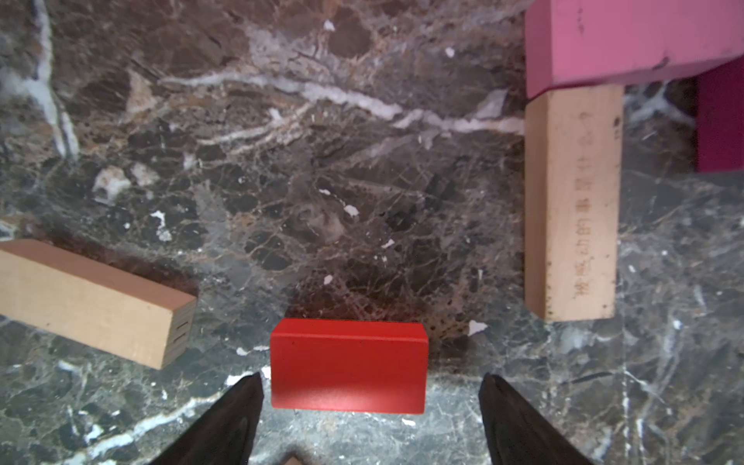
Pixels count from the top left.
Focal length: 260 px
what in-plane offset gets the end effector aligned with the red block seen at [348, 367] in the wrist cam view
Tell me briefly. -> Correction is 8 millimeters to the left and 7 millimeters up.
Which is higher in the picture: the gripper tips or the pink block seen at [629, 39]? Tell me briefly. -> The pink block seen at [629, 39] is higher in the picture.
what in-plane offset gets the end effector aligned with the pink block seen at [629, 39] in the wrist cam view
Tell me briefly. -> Correction is 82 millimeters to the right and 104 millimeters up.
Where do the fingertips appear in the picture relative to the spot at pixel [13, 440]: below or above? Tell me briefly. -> The fingertips appear above the spot at pixel [13, 440] in the picture.
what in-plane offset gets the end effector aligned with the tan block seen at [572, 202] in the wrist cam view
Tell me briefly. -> Correction is 70 millimeters to the right and 58 millimeters up.
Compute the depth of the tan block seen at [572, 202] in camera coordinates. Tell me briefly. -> That's 91 millimeters.
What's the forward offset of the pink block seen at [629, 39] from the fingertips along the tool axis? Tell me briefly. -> Close to 38 millimeters.
